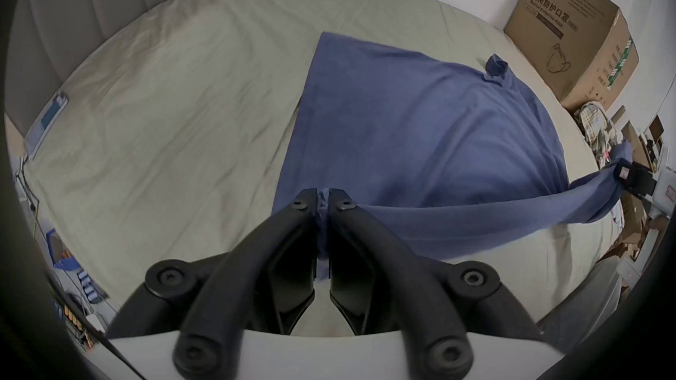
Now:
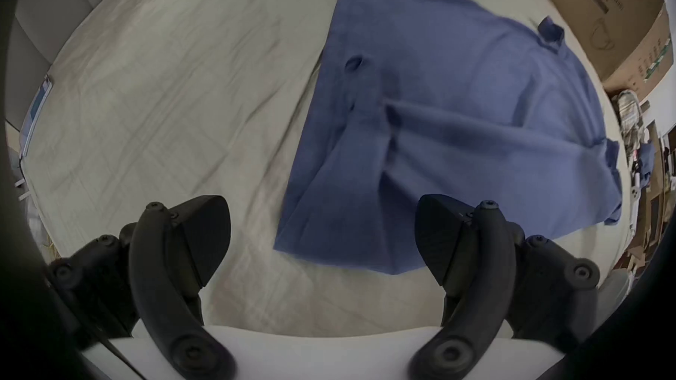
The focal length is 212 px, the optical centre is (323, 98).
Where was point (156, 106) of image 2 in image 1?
[182, 129]
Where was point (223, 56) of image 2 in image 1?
[232, 98]
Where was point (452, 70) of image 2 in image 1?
[393, 108]
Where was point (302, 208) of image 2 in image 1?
[288, 193]
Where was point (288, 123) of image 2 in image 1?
[278, 143]
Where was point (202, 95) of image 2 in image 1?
[218, 123]
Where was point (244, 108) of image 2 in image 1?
[249, 133]
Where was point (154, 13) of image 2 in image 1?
[170, 57]
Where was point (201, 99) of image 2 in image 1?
[218, 126]
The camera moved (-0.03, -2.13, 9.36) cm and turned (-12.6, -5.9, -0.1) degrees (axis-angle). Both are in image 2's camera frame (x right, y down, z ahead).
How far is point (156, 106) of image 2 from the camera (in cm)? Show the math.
In image 1: (182, 129)
Lens distortion: too large to triangulate
Depth ~ 15.7 cm
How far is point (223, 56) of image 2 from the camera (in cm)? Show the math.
In image 1: (232, 98)
Lens distortion: too large to triangulate
Depth ~ 18.8 cm
